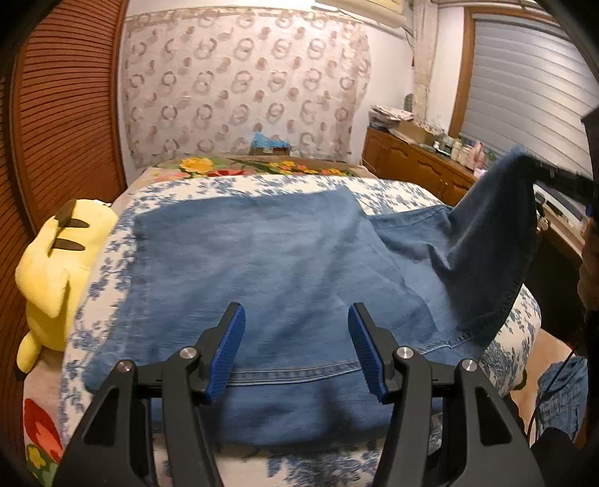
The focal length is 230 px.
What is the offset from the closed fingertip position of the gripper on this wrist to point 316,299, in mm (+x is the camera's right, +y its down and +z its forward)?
(15, 6, 51)

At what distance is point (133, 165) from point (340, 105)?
203.6 cm

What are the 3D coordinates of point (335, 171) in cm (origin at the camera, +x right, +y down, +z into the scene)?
(23.3, -48.2, 137.0)

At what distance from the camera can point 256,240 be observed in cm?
22.1

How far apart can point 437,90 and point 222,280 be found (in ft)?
7.977

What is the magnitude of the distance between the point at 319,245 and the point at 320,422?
16.0 centimetres

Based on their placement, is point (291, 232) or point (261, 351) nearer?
point (261, 351)

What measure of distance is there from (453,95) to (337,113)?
114.5 cm

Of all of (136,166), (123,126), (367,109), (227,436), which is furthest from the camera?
(367,109)

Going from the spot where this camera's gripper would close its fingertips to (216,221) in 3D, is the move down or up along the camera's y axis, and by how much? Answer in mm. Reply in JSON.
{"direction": "up", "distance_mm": 62}

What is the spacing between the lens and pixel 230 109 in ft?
5.489

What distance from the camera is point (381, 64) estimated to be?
164.6 cm

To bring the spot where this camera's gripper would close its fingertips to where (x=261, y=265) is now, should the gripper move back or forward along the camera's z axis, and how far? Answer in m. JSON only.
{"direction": "forward", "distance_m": 0.074}

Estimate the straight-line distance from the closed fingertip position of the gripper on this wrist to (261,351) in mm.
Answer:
46

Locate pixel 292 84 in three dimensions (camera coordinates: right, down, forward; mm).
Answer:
(-51, -1452, 1658)

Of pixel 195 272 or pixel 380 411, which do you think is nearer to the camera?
pixel 380 411

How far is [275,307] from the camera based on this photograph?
0.175 m

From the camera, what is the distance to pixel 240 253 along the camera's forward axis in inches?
8.20

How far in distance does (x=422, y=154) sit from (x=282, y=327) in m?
1.796

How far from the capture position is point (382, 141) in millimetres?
1918

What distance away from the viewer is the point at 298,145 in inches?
80.10

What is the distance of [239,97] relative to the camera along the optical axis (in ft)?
5.318

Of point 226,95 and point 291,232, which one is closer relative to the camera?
point 291,232

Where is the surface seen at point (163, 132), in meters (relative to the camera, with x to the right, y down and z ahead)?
(-1.184, -1.026, 1.592)

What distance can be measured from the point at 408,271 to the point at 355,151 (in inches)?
89.46

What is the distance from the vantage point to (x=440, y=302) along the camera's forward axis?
228mm

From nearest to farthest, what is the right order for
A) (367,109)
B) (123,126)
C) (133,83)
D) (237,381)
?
(237,381), (133,83), (123,126), (367,109)
